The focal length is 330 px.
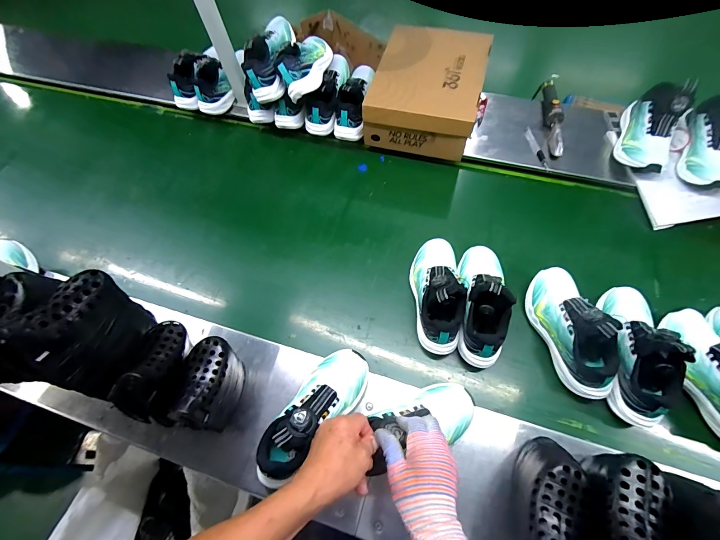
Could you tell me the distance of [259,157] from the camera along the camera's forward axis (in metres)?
0.891

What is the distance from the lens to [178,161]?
0.886 m

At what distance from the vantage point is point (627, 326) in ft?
1.834

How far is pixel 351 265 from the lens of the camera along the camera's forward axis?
2.366 ft

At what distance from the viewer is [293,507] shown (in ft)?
1.104

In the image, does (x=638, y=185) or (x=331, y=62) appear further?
(x=331, y=62)

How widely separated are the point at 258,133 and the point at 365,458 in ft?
2.822

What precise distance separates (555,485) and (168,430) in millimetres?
600

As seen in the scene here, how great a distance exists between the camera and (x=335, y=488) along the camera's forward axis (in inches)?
14.40

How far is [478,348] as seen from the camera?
562mm

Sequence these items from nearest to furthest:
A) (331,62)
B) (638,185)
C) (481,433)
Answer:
(481,433)
(638,185)
(331,62)

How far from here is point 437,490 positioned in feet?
1.258

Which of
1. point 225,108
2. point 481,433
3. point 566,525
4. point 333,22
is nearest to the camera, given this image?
point 566,525

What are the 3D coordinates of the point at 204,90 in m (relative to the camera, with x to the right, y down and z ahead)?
(-0.415, -0.478, 0.868)

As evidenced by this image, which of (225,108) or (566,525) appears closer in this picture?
(566,525)

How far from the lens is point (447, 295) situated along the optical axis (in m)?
0.550

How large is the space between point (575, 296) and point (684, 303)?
0.233 metres

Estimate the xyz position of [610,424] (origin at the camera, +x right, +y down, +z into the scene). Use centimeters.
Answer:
(43.1, 26.5, 55.9)

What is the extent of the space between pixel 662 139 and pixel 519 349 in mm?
556

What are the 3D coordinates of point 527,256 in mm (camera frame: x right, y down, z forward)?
(356, -28, 691)

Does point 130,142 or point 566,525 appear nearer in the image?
point 566,525

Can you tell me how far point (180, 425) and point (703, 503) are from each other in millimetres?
735

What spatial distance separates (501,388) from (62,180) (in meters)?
1.189
